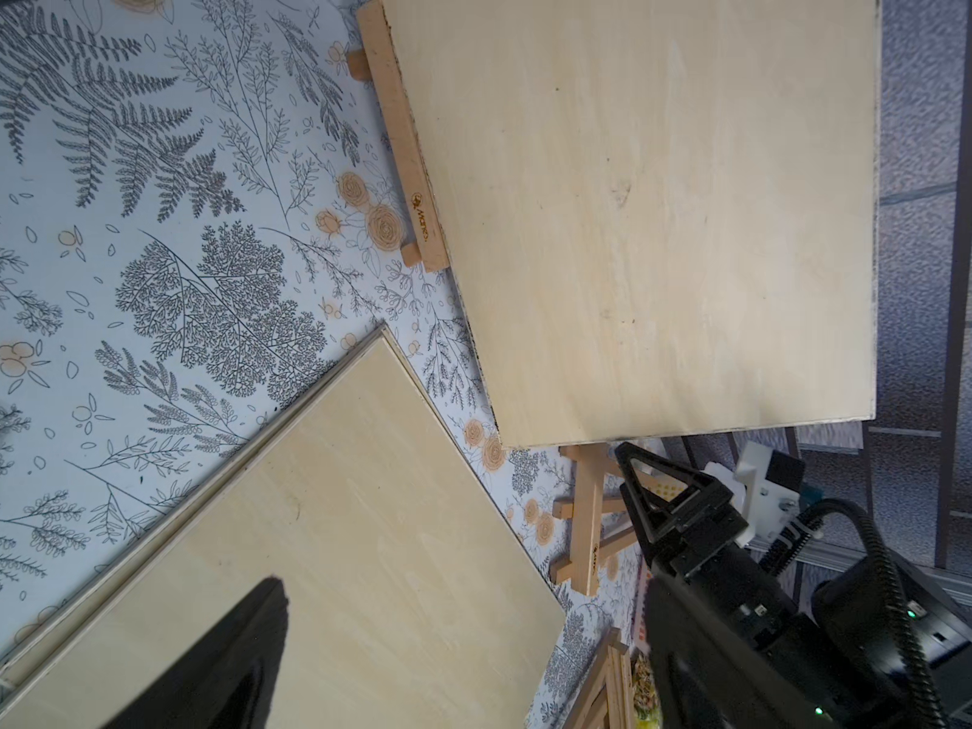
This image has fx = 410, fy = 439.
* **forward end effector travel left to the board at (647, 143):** 25.9 centimeters
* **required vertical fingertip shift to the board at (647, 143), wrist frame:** 8.7 centimeters up
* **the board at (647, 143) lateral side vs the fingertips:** right
